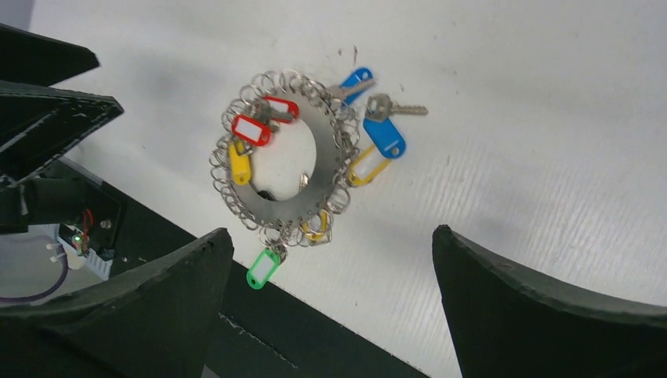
- the spot at pixel (x=217, y=50) depth (from camera): 38 cm.
- range the spot at pixel (x=217, y=50) to the spot at pixel (x=156, y=197): 19 cm.
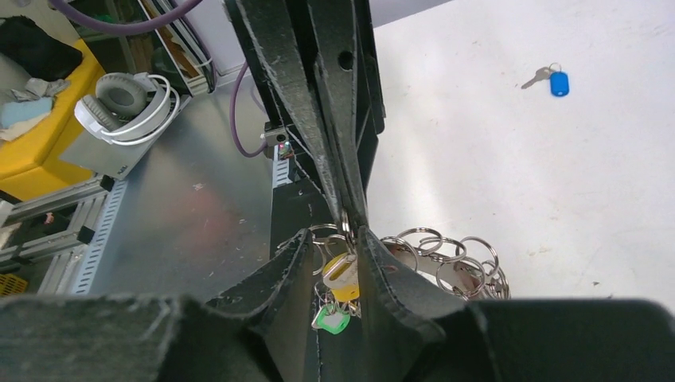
- the spot at pixel (x=392, y=31) depth (from camera): 69 cm.
- range the spot at pixel (x=146, y=176) to the spot at pixel (x=637, y=222): 78 cm.
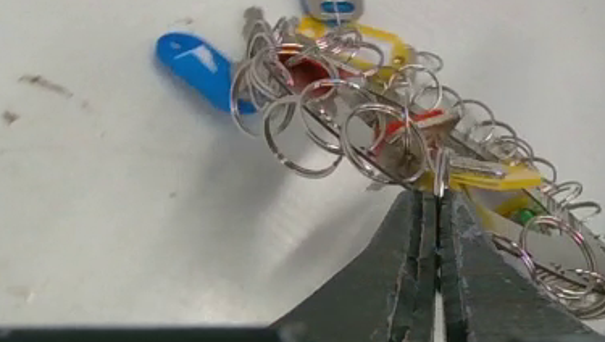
- the spot at pixel (x=26, y=81) depth (from camera): 28 cm.
- range the spot at pixel (x=23, y=260) to the spot at pixel (x=358, y=321): 20 cm.
